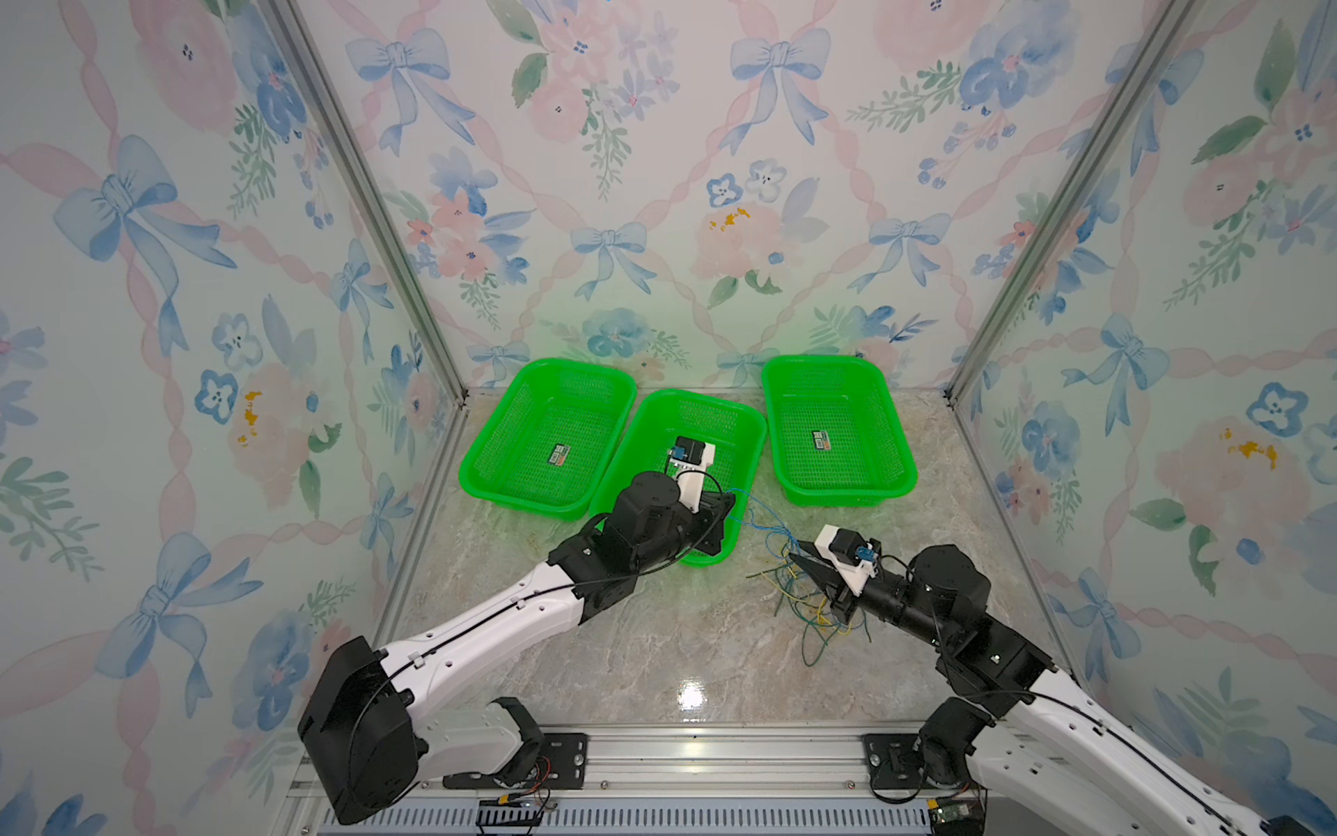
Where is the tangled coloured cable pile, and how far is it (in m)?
(794, 589), 0.916 m
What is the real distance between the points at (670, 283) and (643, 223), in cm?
13.9
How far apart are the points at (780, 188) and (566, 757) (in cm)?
97.8
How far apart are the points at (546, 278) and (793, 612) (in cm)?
78.5
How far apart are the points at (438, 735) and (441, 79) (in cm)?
88.3
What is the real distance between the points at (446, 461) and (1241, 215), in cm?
133.3
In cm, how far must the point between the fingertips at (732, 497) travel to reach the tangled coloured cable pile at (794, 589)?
27.6
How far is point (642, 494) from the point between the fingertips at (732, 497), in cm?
22.2
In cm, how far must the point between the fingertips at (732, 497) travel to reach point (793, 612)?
26.8
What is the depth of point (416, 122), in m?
0.822
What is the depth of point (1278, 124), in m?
0.597
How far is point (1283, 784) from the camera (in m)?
0.590
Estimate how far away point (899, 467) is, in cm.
99.6
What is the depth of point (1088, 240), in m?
0.881
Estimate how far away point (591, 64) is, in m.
0.772
